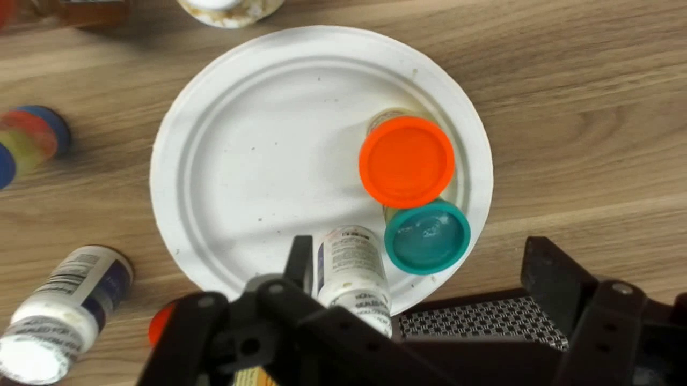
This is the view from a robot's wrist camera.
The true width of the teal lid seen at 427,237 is 5.0 cm.
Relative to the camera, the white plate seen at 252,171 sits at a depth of 26.0 cm.
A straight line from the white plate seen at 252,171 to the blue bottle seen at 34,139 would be 11.8 cm long.
